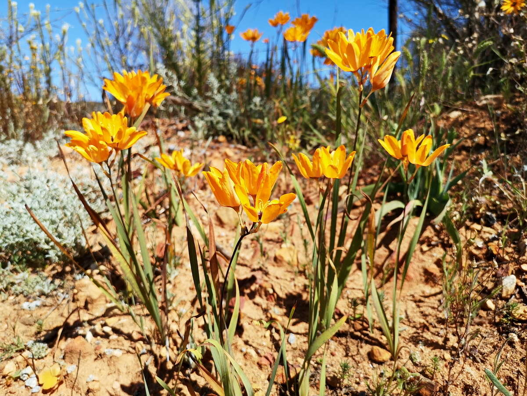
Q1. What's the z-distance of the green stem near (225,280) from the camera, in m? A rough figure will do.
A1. ~0.29 meters.

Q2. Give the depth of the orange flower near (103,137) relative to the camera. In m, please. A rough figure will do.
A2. ~0.34 meters.

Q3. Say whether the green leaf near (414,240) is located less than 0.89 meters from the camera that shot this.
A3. Yes.

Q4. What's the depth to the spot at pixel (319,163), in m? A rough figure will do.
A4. ~0.34 meters.

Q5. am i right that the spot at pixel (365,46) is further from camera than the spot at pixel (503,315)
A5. No.

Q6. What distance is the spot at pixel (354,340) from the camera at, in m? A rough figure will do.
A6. ~0.44 meters.

